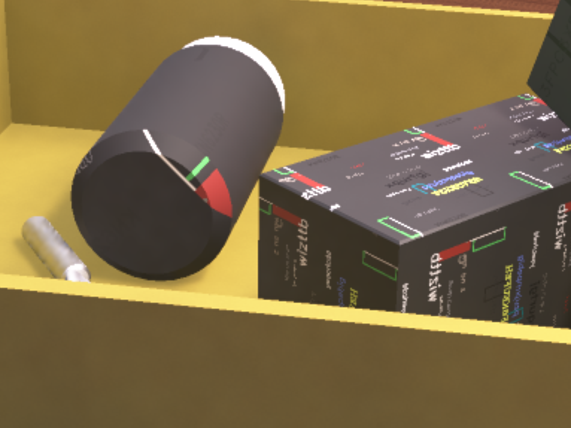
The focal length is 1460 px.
the box at (461, 225) camera range - 44.4cm
the jar at (181, 161) depth estimate - 53.1cm
the spot at pixel (309, 358) to the jar at (181, 161) straight line - 15.8cm
sensor-to-spot at pixel (309, 358) distance - 39.0cm
